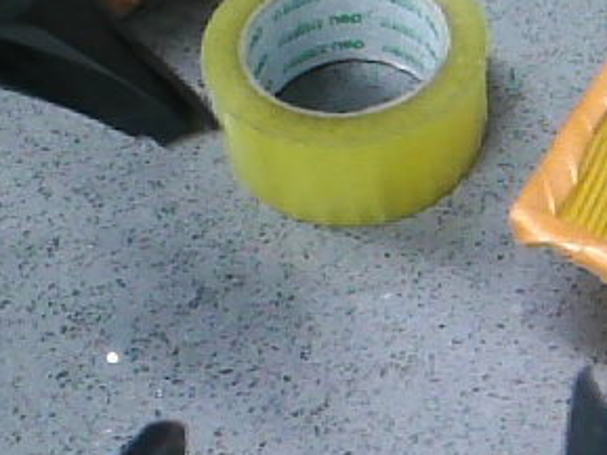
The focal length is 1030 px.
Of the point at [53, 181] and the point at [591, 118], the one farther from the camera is the point at [53, 181].
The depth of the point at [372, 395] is 0.359 m.
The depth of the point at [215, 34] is 0.408 m.
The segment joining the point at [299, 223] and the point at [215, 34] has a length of 0.081 m.
